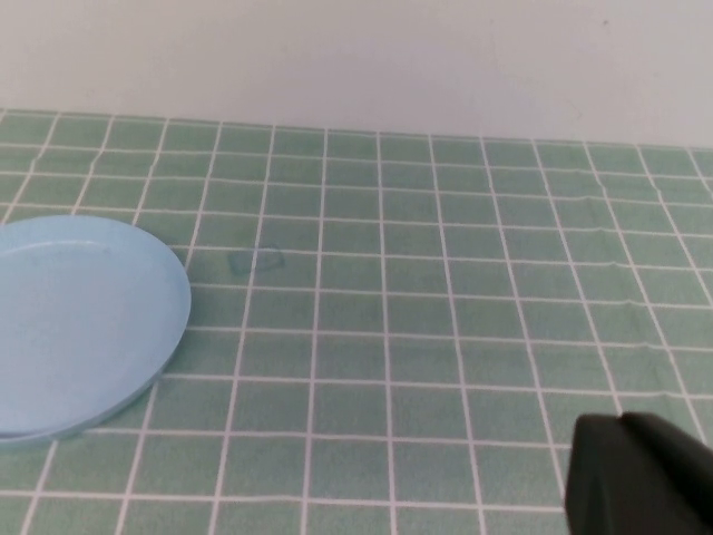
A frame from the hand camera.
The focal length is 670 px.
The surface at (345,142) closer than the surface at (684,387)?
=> no
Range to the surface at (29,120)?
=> around 60.7 centimeters
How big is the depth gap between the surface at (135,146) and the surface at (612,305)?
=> around 10.2 centimeters
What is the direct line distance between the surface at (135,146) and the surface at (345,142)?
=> around 18.5 centimeters
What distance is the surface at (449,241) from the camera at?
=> around 52.9 centimeters
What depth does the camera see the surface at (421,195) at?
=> around 56.7 centimeters
